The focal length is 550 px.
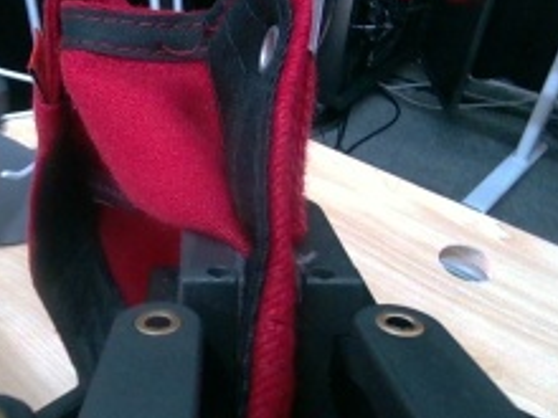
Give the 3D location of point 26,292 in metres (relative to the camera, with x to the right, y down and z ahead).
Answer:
(-0.223, 0.074, 0.460)

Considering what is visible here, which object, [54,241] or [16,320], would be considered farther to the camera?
[16,320]

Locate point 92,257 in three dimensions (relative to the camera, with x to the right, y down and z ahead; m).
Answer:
(-0.053, 0.014, 0.151)

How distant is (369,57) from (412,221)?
1591mm

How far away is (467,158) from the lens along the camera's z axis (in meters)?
1.851

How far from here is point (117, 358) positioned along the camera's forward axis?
0.063 metres

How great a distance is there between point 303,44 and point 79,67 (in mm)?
68

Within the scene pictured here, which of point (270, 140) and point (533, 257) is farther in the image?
point (533, 257)

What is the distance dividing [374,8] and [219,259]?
199.8 centimetres

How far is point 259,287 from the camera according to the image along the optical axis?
0.255 feet

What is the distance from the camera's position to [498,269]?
0.550 m

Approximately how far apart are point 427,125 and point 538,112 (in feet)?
1.207

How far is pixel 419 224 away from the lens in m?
0.593

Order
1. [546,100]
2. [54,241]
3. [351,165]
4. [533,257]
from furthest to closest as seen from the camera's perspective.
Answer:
[546,100] > [351,165] > [533,257] > [54,241]

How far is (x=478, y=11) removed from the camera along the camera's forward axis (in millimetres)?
1645

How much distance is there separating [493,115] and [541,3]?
0.380 metres

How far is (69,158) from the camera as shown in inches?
6.00

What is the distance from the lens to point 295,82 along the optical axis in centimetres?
8.0

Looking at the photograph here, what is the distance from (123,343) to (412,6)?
2.191 metres

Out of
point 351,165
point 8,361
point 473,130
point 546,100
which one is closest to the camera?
point 8,361

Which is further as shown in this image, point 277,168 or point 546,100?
point 546,100

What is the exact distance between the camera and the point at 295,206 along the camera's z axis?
0.080 m

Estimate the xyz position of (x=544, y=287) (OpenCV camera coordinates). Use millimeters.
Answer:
(235, 71, 538)
